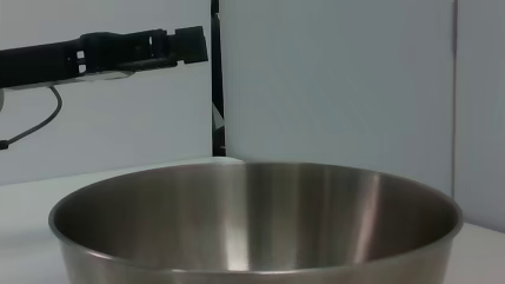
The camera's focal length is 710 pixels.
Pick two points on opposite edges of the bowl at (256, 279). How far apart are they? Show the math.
Real span ≈ 17.8 cm
Edge pixels: (70, 280), (442, 280)
Apparent span = 442 − 70 = 372 px
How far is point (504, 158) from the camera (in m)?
0.62
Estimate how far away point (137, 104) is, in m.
0.95
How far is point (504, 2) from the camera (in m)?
0.60
